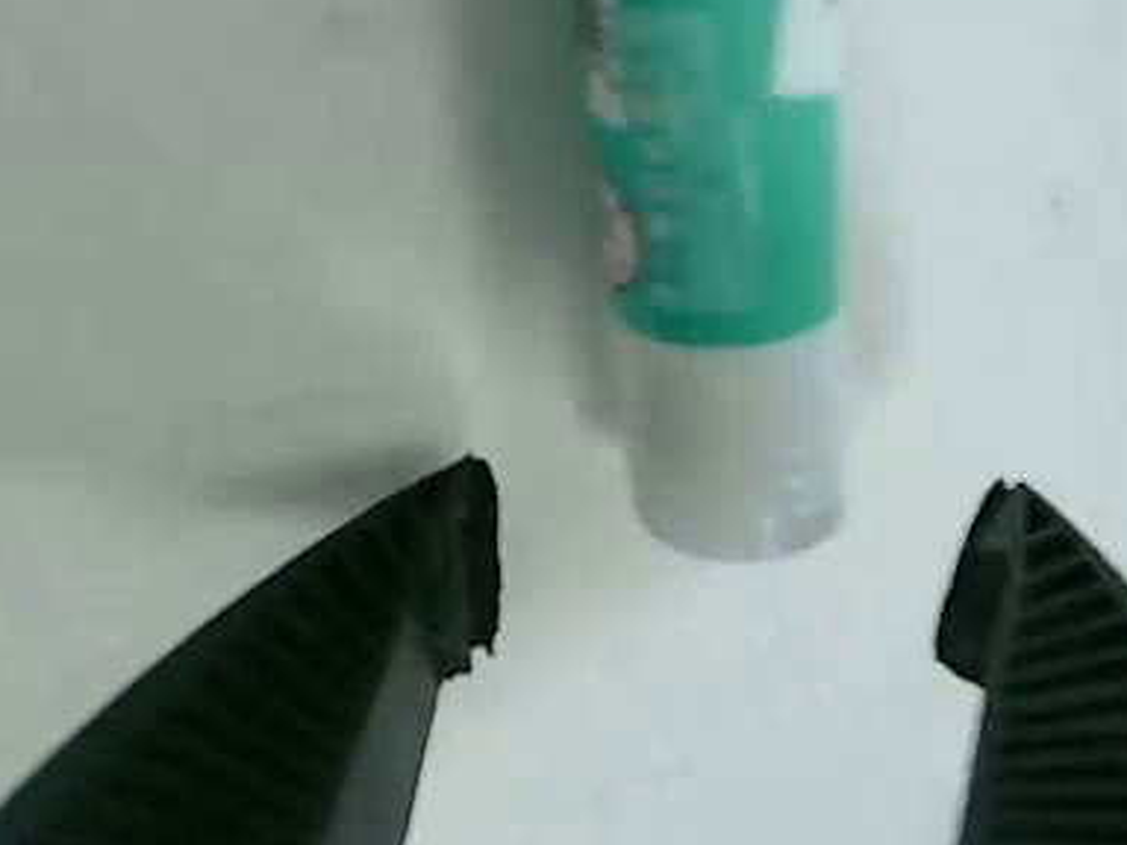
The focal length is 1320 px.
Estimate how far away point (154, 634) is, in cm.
15.3
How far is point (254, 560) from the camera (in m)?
0.153
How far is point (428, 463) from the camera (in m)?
0.154
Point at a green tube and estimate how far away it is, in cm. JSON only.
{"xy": [704, 33], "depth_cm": 12.1}
